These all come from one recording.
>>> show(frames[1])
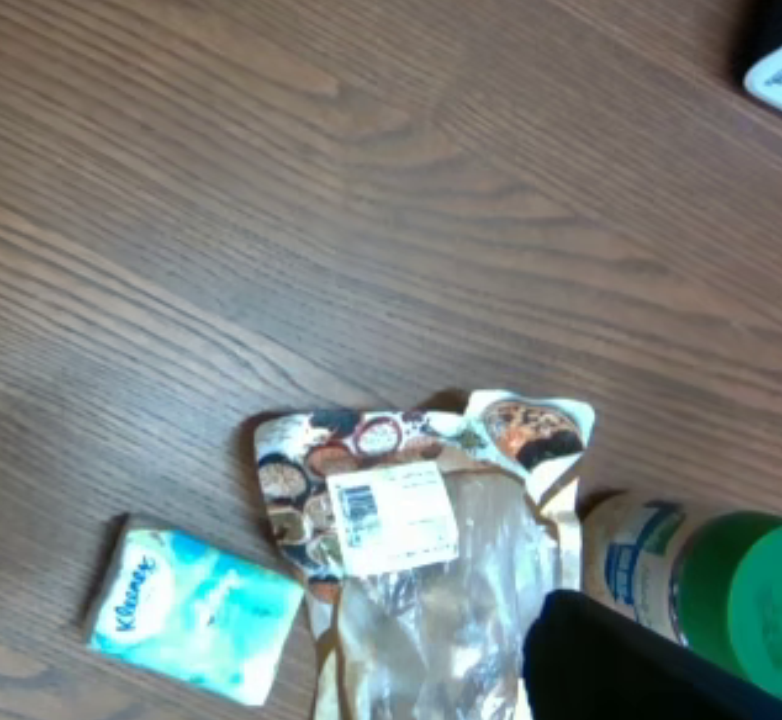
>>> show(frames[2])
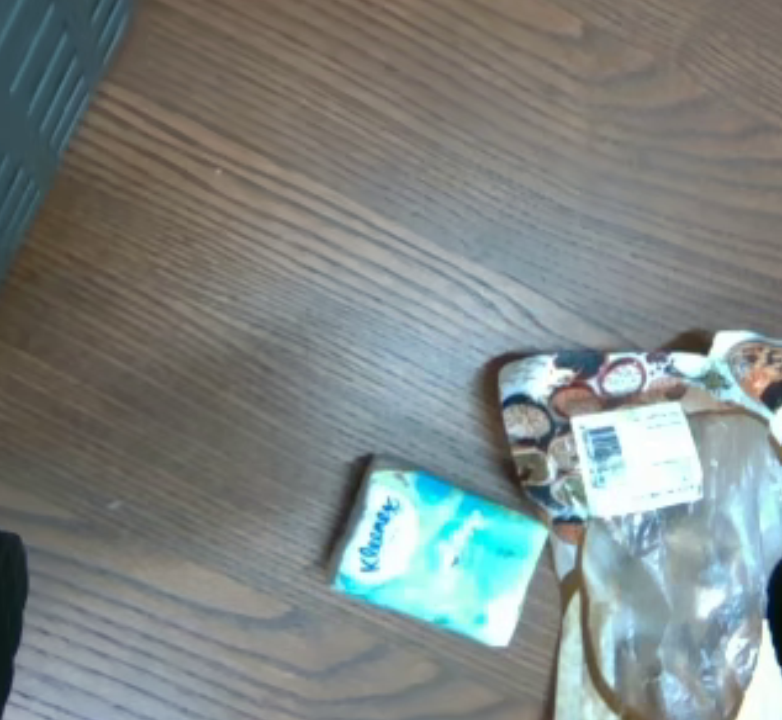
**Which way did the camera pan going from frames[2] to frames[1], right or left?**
Right

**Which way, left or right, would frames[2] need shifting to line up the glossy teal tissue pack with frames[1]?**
Left

